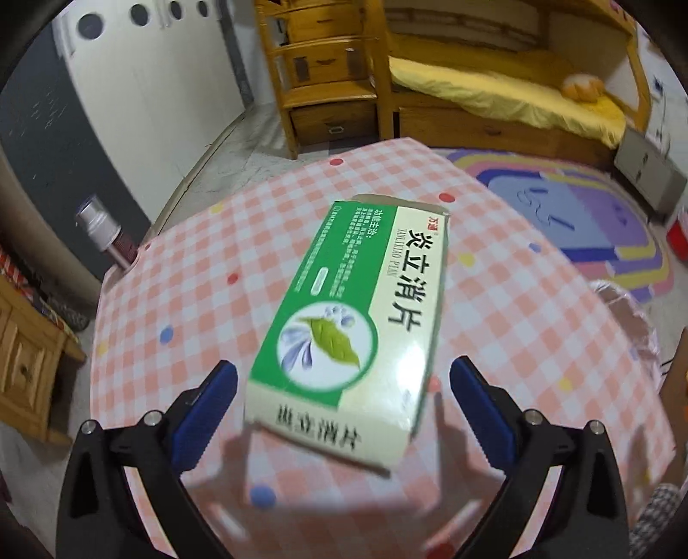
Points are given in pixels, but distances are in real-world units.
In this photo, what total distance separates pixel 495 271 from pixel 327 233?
120 millimetres

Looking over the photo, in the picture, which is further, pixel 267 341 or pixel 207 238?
pixel 207 238

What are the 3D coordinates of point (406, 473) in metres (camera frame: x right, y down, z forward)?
(0.032, 0.091, 0.107)

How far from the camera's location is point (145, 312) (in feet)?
0.620

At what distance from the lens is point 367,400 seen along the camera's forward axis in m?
0.107

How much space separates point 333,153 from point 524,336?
1217 millimetres

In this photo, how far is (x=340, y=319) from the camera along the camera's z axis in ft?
0.430

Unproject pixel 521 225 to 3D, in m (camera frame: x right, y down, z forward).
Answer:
(0.159, -0.059, 0.192)

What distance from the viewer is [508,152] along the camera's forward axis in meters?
1.022

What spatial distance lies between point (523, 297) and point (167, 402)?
0.836ft

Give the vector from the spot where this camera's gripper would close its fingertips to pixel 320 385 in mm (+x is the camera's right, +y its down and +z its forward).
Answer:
(-10, 8, -16)

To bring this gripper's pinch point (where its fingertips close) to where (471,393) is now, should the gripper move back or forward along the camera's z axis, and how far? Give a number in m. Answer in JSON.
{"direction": "back", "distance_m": 0.044}

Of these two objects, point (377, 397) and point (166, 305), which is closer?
point (377, 397)

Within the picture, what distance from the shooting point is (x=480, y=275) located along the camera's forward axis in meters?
0.166

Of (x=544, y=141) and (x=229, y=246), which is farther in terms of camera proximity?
(x=544, y=141)

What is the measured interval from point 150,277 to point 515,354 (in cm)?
31.2

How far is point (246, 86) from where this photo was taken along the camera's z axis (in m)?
1.734

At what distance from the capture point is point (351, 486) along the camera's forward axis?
10.6 centimetres

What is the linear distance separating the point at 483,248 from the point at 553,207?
3.291 ft

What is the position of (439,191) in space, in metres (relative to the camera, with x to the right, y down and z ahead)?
(0.090, -0.093, 0.223)

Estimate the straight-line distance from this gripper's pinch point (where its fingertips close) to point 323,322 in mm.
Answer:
21

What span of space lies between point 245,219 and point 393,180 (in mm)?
148

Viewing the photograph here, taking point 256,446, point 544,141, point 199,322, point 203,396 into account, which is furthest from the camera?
point 544,141

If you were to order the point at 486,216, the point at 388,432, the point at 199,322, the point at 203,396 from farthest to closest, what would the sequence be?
1. the point at 486,216
2. the point at 199,322
3. the point at 388,432
4. the point at 203,396

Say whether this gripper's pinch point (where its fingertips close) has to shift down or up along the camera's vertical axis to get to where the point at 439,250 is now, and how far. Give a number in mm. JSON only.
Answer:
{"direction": "up", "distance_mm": 58}

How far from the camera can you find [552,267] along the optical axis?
0.529ft

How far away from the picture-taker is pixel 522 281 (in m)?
0.158
